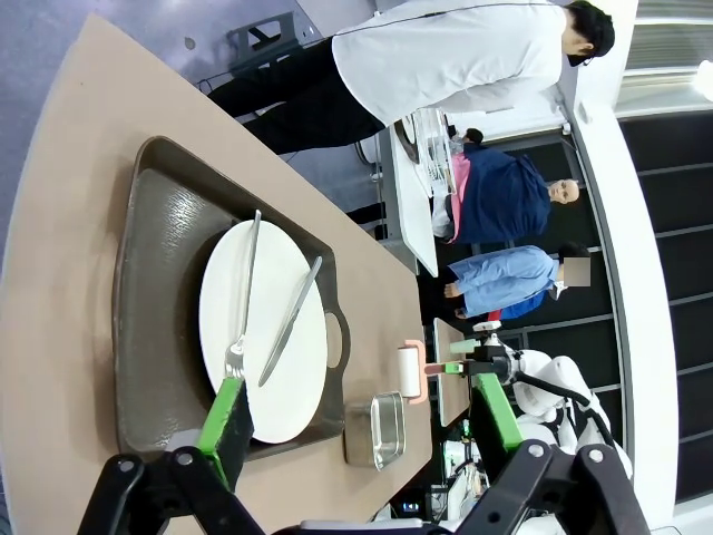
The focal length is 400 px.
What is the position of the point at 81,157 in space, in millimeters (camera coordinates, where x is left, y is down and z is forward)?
(217, -92, 260)

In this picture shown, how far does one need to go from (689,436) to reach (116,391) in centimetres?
523.8

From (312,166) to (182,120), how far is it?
2.322 meters

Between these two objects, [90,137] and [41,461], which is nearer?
[41,461]

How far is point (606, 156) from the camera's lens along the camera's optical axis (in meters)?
3.878

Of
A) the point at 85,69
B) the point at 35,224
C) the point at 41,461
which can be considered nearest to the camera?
the point at 41,461

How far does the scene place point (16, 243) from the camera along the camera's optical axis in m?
0.202

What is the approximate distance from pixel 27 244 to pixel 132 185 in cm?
10.0

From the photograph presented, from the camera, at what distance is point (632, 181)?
3.757 meters

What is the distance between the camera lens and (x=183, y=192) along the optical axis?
0.374 meters

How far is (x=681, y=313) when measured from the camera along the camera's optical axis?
345.2 cm

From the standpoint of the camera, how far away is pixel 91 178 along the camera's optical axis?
269 mm

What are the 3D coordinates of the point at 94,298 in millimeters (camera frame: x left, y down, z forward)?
(199, 18, 262)

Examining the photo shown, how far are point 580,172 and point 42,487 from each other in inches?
196.19

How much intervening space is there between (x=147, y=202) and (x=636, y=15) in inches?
172.04

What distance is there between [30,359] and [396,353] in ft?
2.722

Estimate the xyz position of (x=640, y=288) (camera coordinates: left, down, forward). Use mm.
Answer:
(-3059, 153, 3601)

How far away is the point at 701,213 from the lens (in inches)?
135.68

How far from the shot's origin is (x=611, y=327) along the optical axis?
12.144 ft

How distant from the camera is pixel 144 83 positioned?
32.8cm

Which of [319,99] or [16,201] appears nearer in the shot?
[16,201]

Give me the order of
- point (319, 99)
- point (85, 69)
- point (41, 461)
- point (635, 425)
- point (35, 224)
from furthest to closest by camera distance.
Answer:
point (635, 425)
point (319, 99)
point (85, 69)
point (35, 224)
point (41, 461)

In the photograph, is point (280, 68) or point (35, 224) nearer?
point (35, 224)
